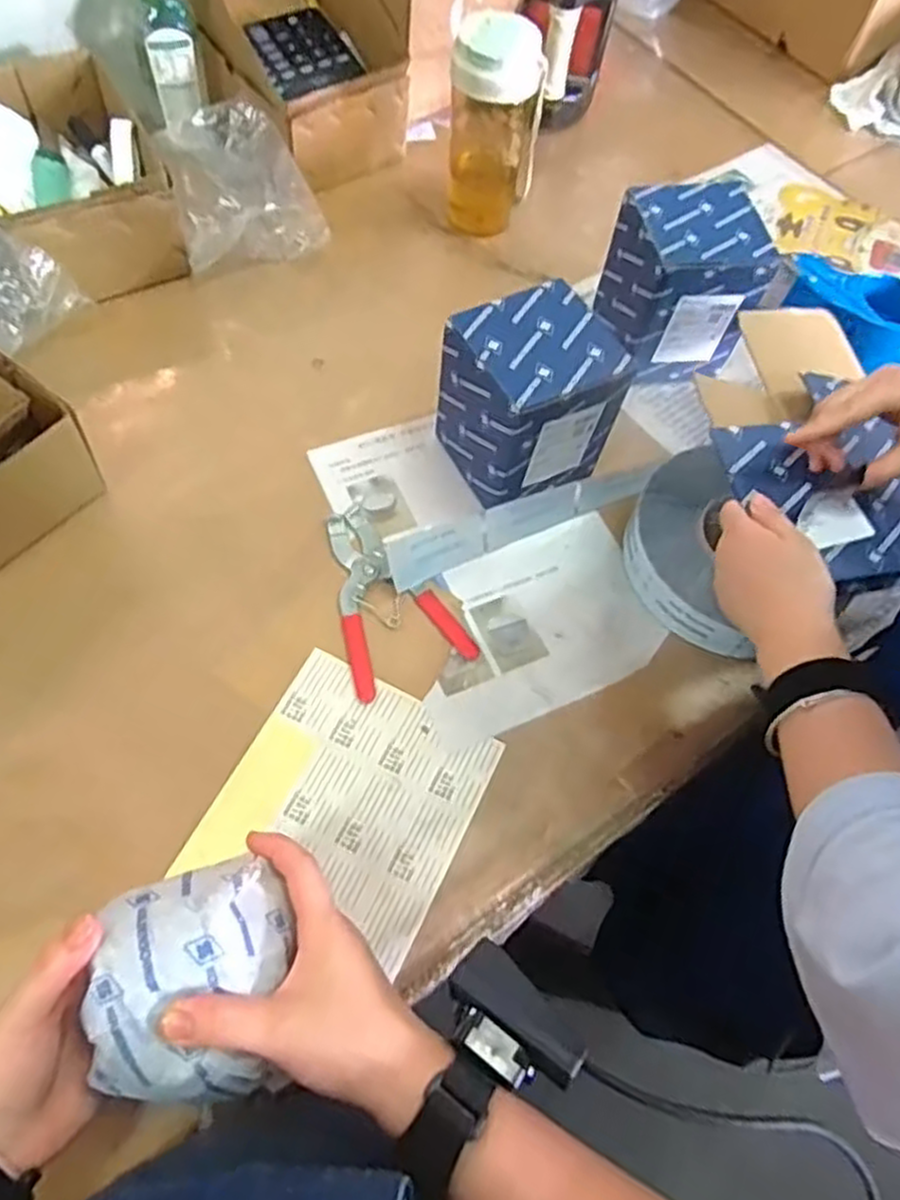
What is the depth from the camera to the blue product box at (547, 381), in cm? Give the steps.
Edge pixels: (531, 287), (531, 496)
True size across the line of sight ~ 16.9 cm
Size in the image = 496 - 287 = 209 px
Focal length ~ 760 px
Depth = focal length * true size / size in the image = 760 * 16.9 / 209 = 61.5 cm
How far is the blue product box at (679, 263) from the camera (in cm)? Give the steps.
Edge pixels: (680, 183), (680, 375)
True size across the line of sight ~ 17.4 cm
Size in the image = 375 - 183 = 192 px
Depth = focal length * true size / size in the image = 760 * 17.4 / 192 = 68.9 cm
